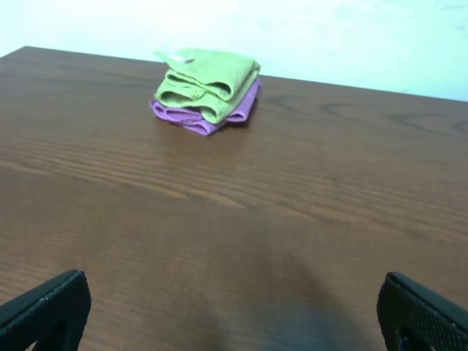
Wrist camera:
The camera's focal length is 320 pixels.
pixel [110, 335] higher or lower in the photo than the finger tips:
lower
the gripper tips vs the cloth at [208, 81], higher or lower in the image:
lower
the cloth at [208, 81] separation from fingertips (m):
0.347
